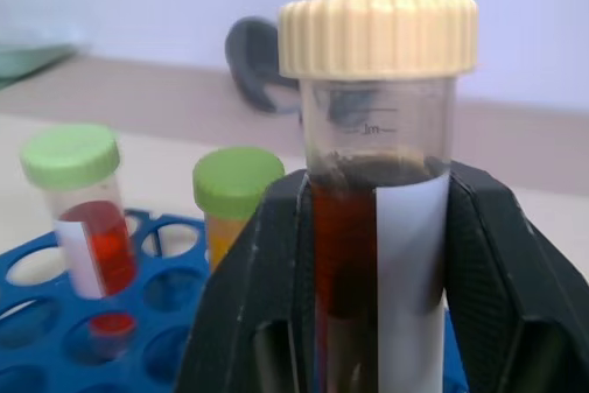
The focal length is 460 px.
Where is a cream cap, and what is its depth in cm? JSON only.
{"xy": [362, 36], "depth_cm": 6.9}
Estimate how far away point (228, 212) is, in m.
0.170
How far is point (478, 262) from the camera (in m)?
0.067
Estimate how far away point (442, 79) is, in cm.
7.4
